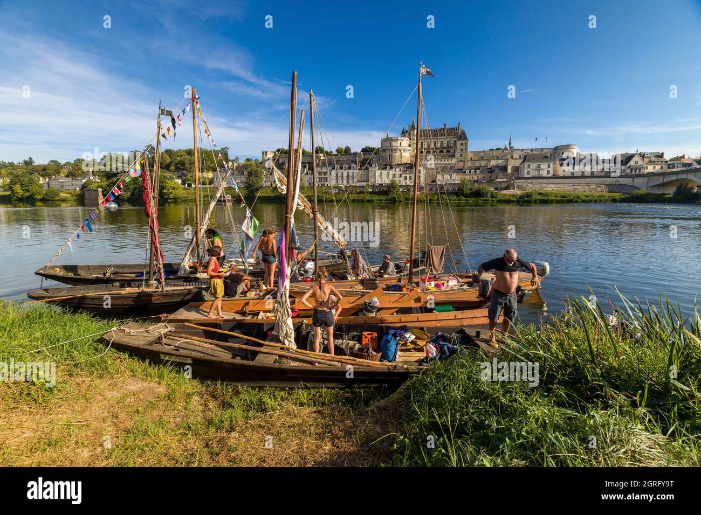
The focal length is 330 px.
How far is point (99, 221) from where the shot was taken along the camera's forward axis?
4947 cm

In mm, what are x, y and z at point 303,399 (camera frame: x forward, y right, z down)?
(7105, -993, 3025)

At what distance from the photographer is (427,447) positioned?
4789 millimetres

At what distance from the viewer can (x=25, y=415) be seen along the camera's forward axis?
5438 millimetres

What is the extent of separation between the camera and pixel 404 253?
3003 centimetres

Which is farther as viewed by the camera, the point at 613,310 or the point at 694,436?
the point at 613,310

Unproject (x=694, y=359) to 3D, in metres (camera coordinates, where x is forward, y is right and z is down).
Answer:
(4.65, 4.80, 1.42)

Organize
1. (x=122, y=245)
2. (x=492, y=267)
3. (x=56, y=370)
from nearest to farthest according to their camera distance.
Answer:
(x=56, y=370) → (x=492, y=267) → (x=122, y=245)

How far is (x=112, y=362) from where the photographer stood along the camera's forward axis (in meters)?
7.31

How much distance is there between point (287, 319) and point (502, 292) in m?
5.61

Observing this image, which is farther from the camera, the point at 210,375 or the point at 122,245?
the point at 122,245

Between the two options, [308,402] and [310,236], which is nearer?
[308,402]

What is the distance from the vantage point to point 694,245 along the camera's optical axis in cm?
3116

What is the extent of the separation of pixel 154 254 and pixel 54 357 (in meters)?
8.73

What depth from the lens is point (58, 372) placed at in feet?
21.7

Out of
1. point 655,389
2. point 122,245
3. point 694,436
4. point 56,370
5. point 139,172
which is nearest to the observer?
point 694,436

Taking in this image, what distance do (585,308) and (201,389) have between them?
8.15 m

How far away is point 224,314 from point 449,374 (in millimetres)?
7590

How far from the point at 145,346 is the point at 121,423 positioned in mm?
2193

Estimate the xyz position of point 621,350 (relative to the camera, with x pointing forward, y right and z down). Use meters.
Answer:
(5.29, 4.29, 1.48)

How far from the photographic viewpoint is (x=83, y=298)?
13.5 metres

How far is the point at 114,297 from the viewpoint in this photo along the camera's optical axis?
44.6ft
